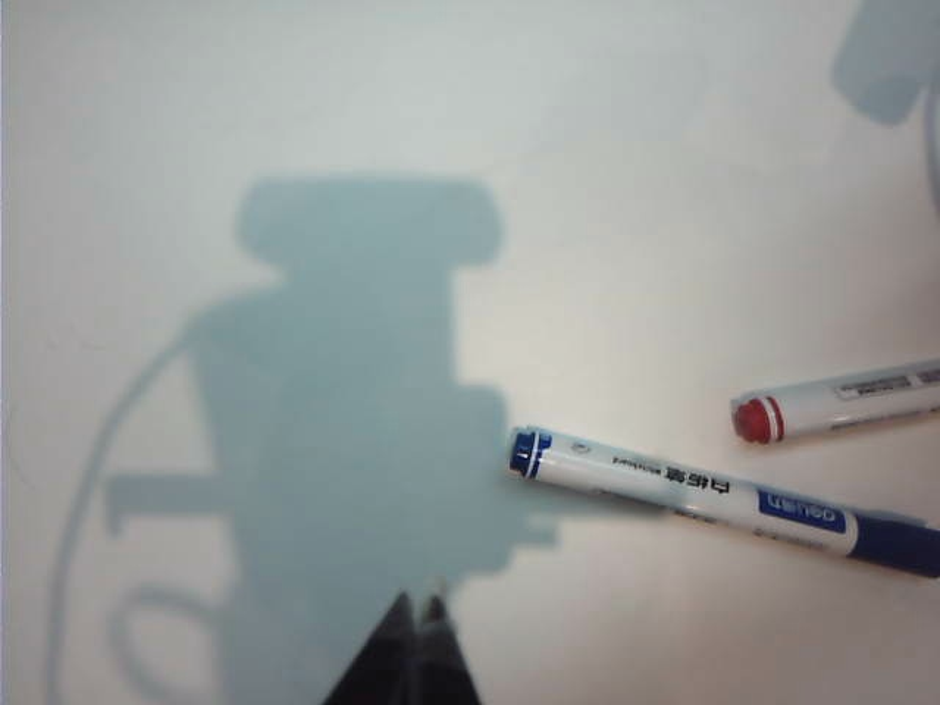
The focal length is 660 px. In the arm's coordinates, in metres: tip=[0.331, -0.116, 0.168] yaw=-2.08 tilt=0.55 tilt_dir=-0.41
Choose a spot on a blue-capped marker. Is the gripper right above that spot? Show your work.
Blue-capped marker: pixel (547, 456)
Going straight down, the gripper lands at: (478, 479)
Offset right in the image ≈ 0.023 m
Offset up in the image ≈ 0.010 m
Image right, in the arm's axes = (cos(yaw), sin(yaw)) = (cos(-2.08), sin(-2.08)) = (-0.487, -0.873)
Image up, in the arm's axes = (-sin(yaw), cos(yaw)) = (0.873, -0.487)
Move = offset right × image right + offset up × image up = 0.023 × (-0.487, -0.873) + 0.010 × (0.873, -0.487) = (-0.002, -0.025) m
Goal = tip + move = (0.331, -0.116) + (-0.002, -0.025) = (0.329, -0.141) m
Length of the move = √((-0.002)² + (-0.025)²) = 0.025 m
Lined up (within 0.02 m)? 0.025 ≥ 0.02, so no
